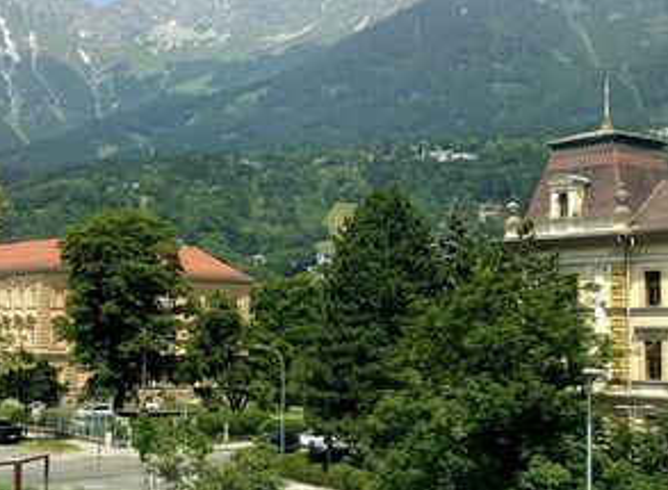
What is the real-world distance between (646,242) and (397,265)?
42.0ft

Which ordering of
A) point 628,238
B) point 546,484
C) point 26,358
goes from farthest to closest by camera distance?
point 628,238 > point 546,484 > point 26,358

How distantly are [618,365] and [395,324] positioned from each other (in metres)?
11.4

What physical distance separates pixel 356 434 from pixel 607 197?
18430 mm

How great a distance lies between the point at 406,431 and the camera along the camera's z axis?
27604mm

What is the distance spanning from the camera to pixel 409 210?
207 ft

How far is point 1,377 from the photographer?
21.8 metres

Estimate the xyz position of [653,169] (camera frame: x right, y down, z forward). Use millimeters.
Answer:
(17265, -4108, 61271)

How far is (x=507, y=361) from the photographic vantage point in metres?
26.5

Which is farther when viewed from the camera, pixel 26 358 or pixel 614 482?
pixel 614 482

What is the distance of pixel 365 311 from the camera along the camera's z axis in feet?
195

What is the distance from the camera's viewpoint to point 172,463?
3642 centimetres

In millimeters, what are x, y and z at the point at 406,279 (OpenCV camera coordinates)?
(3916, 1879, 59994)

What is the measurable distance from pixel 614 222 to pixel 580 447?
33.0 m

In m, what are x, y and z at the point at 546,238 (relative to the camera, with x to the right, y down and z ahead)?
(11.44, -0.37, 60.56)

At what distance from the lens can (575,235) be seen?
194ft

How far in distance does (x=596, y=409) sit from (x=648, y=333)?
3026cm

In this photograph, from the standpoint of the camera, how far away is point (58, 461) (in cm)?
6135

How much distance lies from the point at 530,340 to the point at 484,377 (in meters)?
1.37

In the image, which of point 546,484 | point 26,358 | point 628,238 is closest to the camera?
point 26,358

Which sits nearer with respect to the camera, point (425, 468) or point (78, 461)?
point (425, 468)

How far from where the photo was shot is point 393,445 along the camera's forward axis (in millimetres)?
27725

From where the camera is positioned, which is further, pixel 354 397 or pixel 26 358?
pixel 354 397
